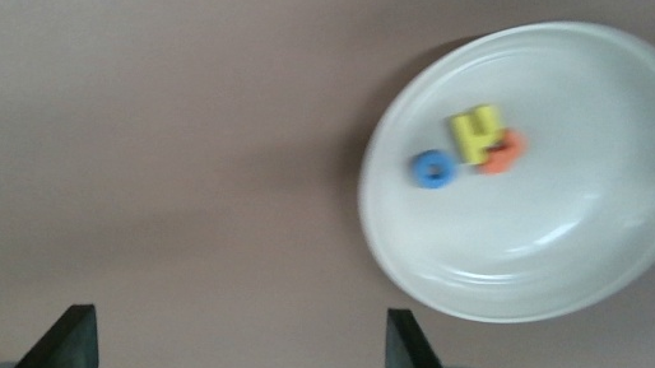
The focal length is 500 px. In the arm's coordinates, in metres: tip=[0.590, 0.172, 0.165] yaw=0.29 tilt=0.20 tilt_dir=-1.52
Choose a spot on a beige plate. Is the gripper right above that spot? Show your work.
Beige plate: pixel (581, 266)
Going straight down, the gripper lands at: (271, 151)
Offset right in the image ≈ 0.210 m
Offset up in the image ≈ -0.079 m
Image right, in the arm's axes = (cos(yaw), sin(yaw)) = (cos(0.29), sin(0.29)) = (0.958, 0.286)
Image up, in the arm's axes = (-sin(yaw), cos(yaw)) = (-0.286, 0.958)
Move = offset right × image right + offset up × image up = 0.210 × (0.958, 0.286) + (-0.079) × (-0.286, 0.958) = (0.224, -0.016) m
Goal = tip + move = (0.590, 0.172) + (0.224, -0.016) = (0.814, 0.156) m
Distance to move = √(0.224² + (-0.016)²) = 0.225 m
Lined up (within 0.02 m)? 0.225 ≥ 0.02, so no
